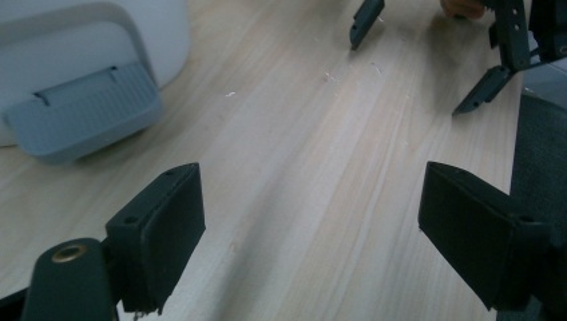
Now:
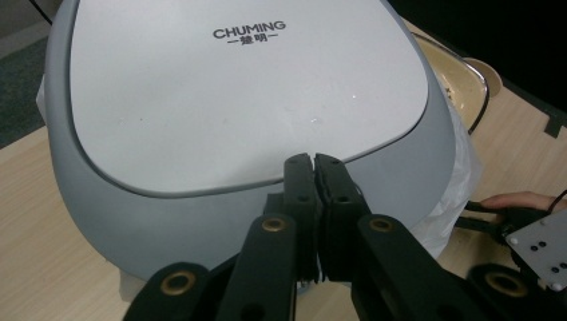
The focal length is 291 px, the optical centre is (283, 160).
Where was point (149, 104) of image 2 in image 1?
out of view
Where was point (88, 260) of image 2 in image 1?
out of view
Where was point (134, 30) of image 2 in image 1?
out of view
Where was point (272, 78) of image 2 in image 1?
out of view
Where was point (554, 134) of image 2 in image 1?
out of view
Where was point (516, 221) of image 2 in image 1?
out of view
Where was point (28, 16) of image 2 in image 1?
out of view
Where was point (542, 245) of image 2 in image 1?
out of view
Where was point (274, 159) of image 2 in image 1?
out of view
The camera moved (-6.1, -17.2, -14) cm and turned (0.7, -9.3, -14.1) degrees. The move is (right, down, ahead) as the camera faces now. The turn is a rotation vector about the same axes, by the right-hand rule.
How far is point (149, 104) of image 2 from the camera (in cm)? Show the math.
In image 1: out of view, so can't triangulate
Depth ≈ 10.1 cm
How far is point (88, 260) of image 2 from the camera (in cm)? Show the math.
In image 1: out of view, so can't triangulate
Depth ≈ 31.6 cm
